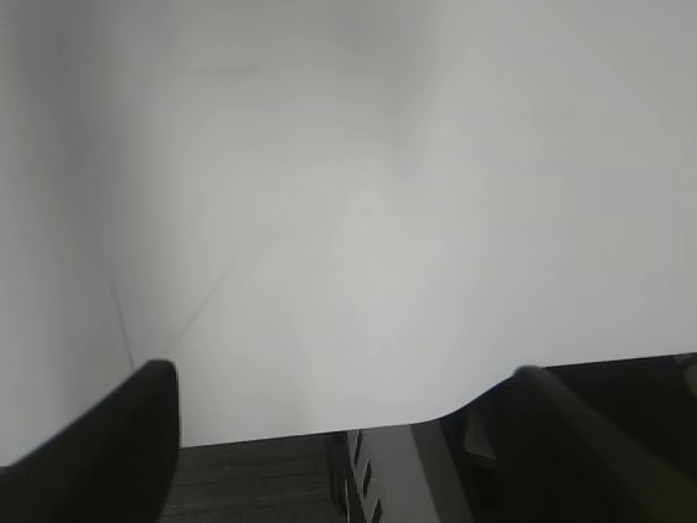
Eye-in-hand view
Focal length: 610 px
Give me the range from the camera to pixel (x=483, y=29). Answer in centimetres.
24.8 cm
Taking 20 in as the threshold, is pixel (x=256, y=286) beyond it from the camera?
nope
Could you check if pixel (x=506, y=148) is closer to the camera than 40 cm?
yep
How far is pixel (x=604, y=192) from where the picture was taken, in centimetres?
27.8 cm
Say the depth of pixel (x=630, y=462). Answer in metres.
0.084 m
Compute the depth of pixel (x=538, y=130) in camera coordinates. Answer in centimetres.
26.5 cm
